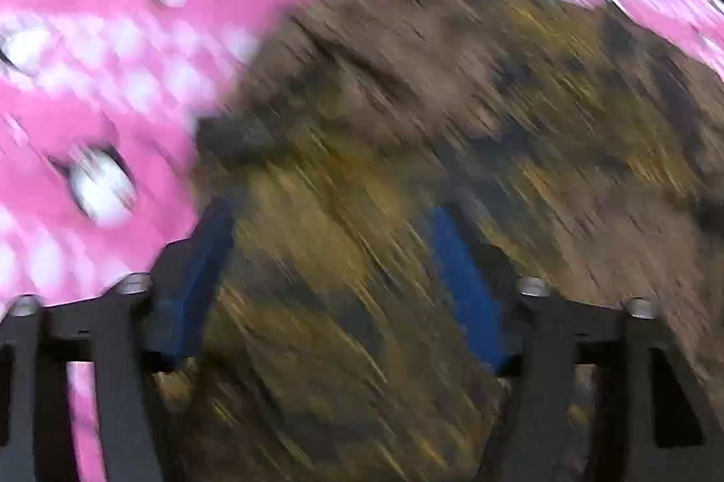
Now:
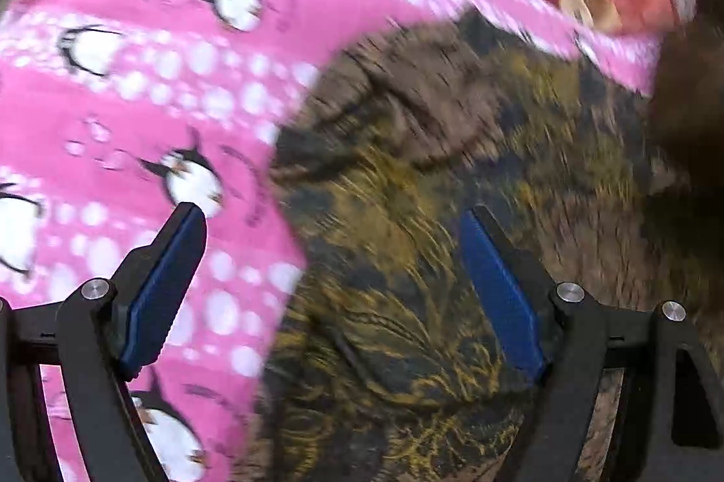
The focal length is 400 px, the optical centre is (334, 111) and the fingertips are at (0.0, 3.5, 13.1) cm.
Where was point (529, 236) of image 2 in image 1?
[538, 233]
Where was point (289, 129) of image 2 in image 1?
[218, 114]
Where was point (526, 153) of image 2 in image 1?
[535, 124]
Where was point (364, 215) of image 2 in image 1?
[296, 215]
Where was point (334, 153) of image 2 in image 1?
[266, 141]
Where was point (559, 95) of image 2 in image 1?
[579, 51]
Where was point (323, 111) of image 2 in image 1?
[257, 90]
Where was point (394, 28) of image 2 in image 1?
out of view
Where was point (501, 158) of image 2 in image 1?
[501, 131]
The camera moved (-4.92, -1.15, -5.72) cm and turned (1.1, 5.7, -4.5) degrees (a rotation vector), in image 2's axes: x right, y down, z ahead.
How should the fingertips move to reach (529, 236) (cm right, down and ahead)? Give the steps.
Same point in image 1: (538, 233)
Lens distortion: too large to triangulate
Depth ≈ 21.8 cm
Right of the camera ≈ 12.1 cm
Down from the camera ≈ 7.8 cm
Offset = (right, down, depth) − fingertips = (12.1, 7.8, 21.8) − (0.0, 3.5, 13.1) = (12.1, 4.3, 8.7) cm
Between the fingers? no
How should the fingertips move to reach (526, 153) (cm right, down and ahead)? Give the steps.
Same point in image 1: (535, 124)
Lens distortion: too large to triangulate
Depth ≈ 25.5 cm
Right of the camera ≈ 13.4 cm
Down from the camera ≈ 3.0 cm
Offset = (right, down, depth) − fingertips = (13.4, 3.0, 25.5) − (0.0, 3.5, 13.1) = (13.4, -0.5, 12.4) cm
Between the fingers? no
